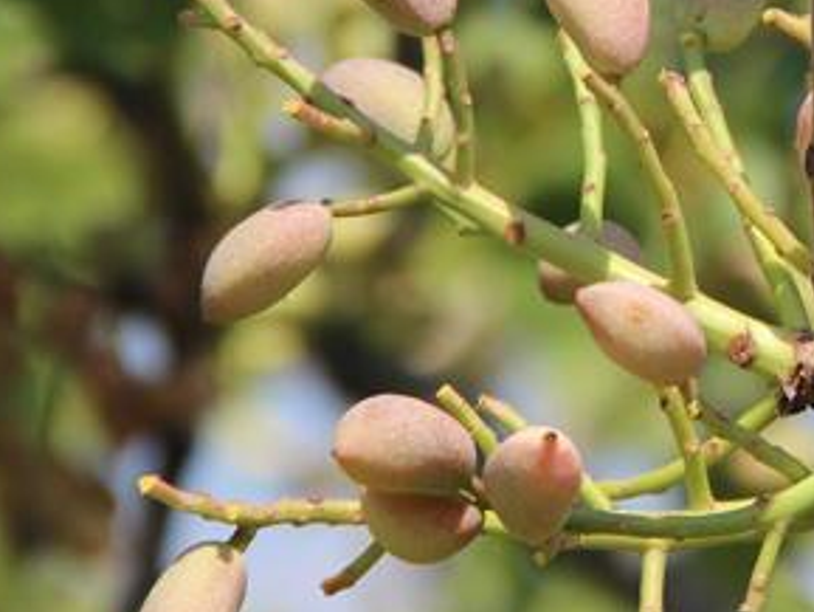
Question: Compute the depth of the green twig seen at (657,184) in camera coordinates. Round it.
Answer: roughly 22 inches

